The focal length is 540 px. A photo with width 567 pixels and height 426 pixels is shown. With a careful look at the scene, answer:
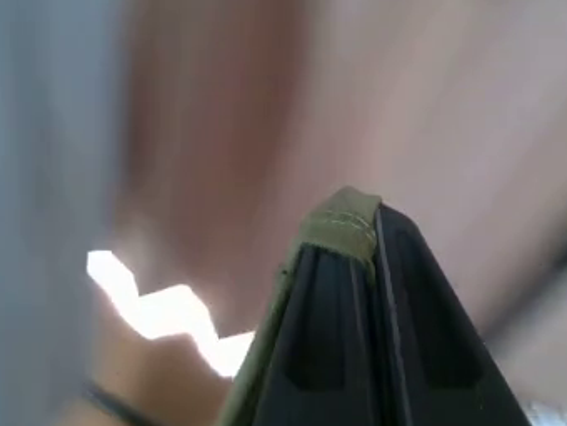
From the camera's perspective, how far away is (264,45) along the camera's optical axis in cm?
57.9

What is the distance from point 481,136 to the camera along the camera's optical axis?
0.574 metres

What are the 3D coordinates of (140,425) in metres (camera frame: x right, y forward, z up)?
(-0.218, 0.833, -0.327)

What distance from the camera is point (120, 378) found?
872 millimetres

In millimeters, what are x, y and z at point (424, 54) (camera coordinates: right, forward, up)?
(144, 546, 160)

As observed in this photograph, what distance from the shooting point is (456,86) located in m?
0.554

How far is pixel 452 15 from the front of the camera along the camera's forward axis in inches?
20.22

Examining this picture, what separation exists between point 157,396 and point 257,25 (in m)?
0.593

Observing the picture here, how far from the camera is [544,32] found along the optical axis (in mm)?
487

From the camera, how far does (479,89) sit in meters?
0.545

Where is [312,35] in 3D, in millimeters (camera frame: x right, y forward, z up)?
(32, 569, 182)

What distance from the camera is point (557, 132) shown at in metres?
0.536

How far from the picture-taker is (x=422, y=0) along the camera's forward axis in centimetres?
51.5
